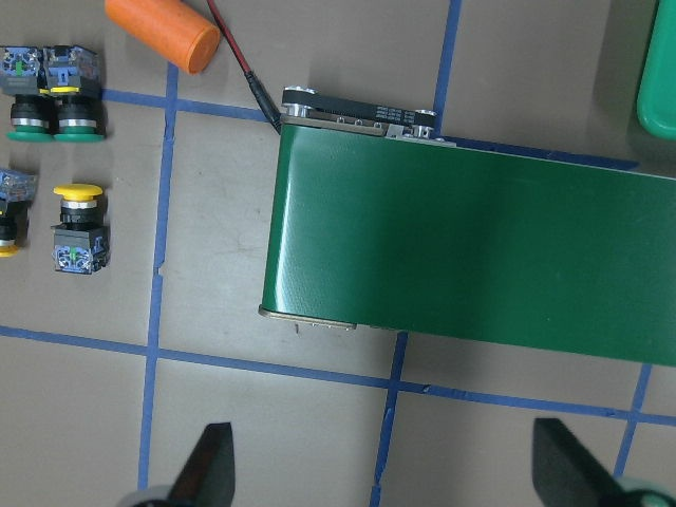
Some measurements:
What distance is point (440, 78) from the camera at, in inches? Tell me briefly. The picture puts point (440, 78) at a depth of 16.9 inches.
how far away is point (488, 428) from the camera in this shot
I need it in inches. Tell me briefly. The range from the camera to point (488, 428) is 19.2 inches.
Does the gap between the lens and point (311, 273) exceed 30 inches? Answer yes or no. No.
the depth at point (10, 379), in inches? Tell me briefly. The z-distance from the camera to point (10, 379) is 19.4 inches.
Point (567, 448) is how far from the camera, in inches? Answer in a sentence. From where the picture was taken, point (567, 448) is about 4.9 inches away.
How far off is point (311, 273) from point (10, 379), in inches? Answer in a sentence. Measured point to point, point (10, 379) and point (311, 273) are 13.6 inches apart.
depth of point (605, 455)
I need it in inches. Answer in a sentence. In this image, the depth of point (605, 455) is roughly 19.3 inches.
For this image, determine the depth of point (346, 376). I need it in inches. Tell me briefly. Point (346, 376) lies at roughly 18.9 inches from the camera.
